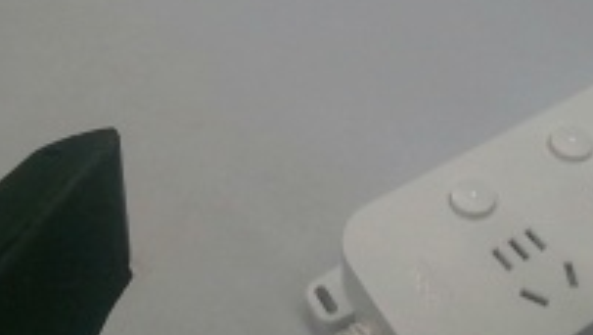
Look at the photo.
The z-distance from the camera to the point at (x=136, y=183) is 26.1 cm.
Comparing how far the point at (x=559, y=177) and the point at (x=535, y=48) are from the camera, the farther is the point at (x=535, y=48).
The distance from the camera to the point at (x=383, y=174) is 25.1 cm.
